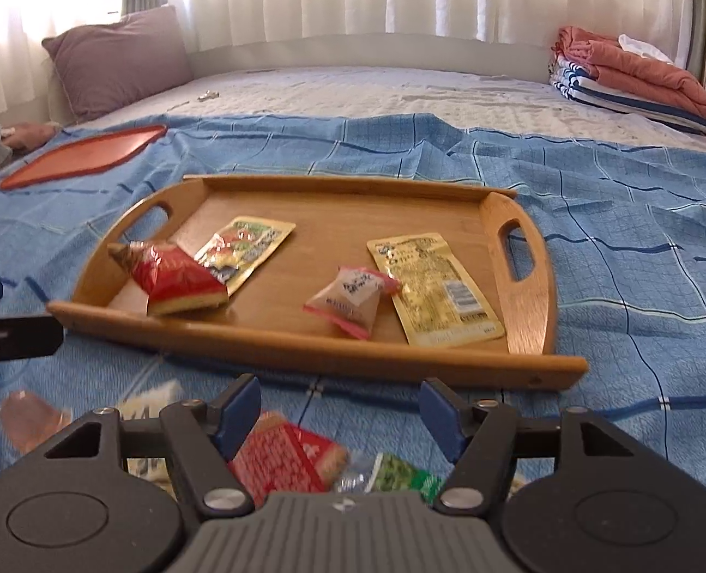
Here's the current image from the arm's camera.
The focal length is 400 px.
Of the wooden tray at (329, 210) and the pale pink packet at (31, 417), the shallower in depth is the pale pink packet.
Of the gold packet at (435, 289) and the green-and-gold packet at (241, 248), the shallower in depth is the gold packet.
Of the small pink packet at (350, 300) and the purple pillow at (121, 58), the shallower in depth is the small pink packet.
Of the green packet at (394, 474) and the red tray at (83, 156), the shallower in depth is the green packet.
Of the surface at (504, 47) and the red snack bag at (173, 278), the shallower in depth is the red snack bag at (173, 278).
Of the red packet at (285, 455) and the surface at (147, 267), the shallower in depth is the red packet at (285, 455).
